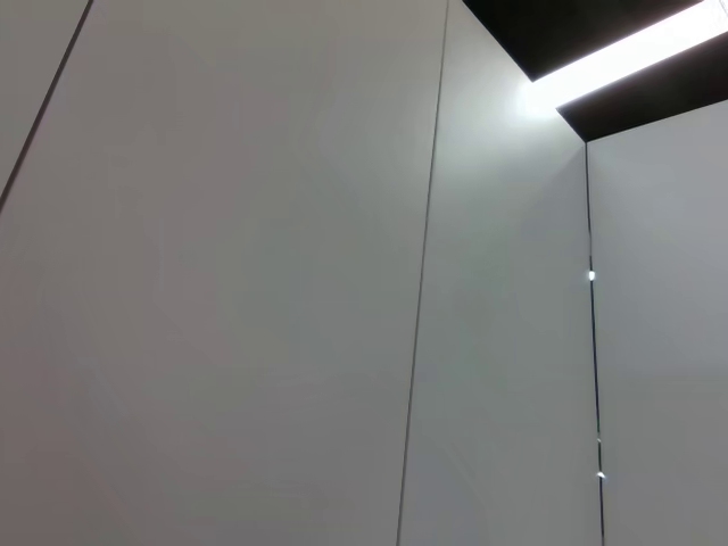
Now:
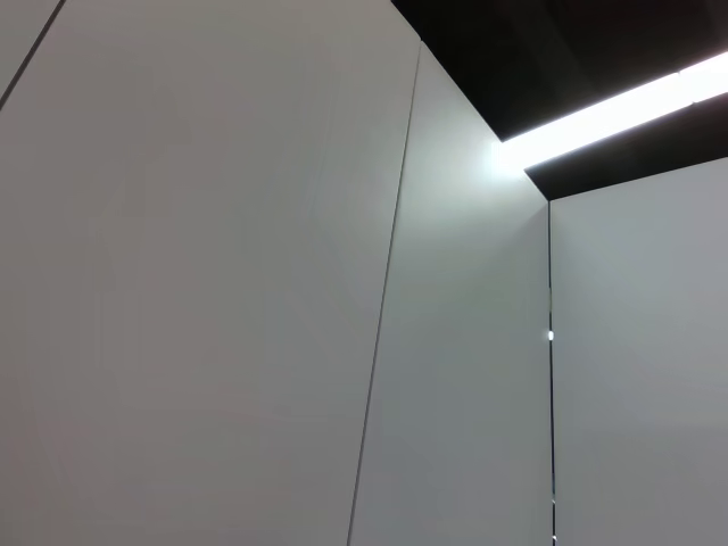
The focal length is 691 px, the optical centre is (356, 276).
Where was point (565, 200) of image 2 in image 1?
[604, 140]
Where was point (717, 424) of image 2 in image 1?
out of view
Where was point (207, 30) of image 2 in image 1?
out of view
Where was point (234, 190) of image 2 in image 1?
[270, 153]
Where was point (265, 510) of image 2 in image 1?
[319, 458]
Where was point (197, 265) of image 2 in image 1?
[239, 229]
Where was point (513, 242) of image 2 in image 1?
[550, 186]
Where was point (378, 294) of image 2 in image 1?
[416, 247]
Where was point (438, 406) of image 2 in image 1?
[480, 354]
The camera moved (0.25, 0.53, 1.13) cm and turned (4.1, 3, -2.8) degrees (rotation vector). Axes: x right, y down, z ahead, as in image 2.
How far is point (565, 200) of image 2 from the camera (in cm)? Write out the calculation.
Match in image 1: (604, 140)
Lens distortion: small
Without the rotation = (604, 140) rotated by (-4.1, -3, 2.8) degrees = (566, 204)
Disparity in y = 204 - 200 = 4 px, too small to triangulate
Depth ≈ 115.5 cm
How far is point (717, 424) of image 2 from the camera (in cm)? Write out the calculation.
Match in image 1: out of view, so can't triangulate
Depth ≈ 82.7 cm
